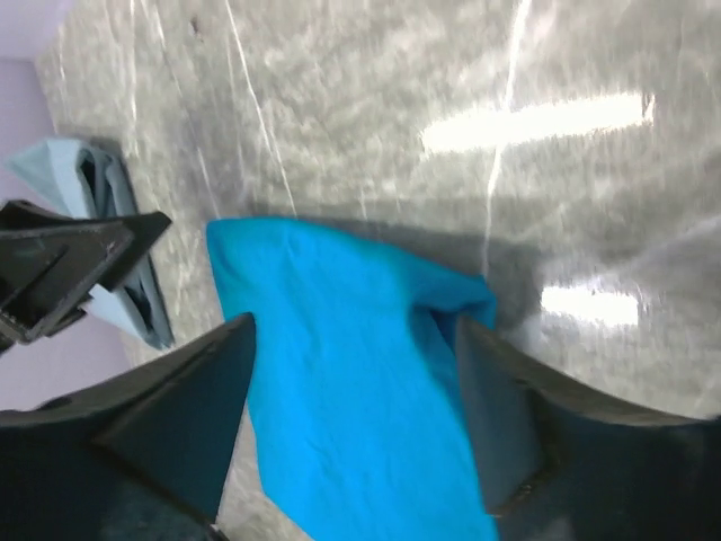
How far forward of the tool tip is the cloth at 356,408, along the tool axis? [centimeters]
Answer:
1.9
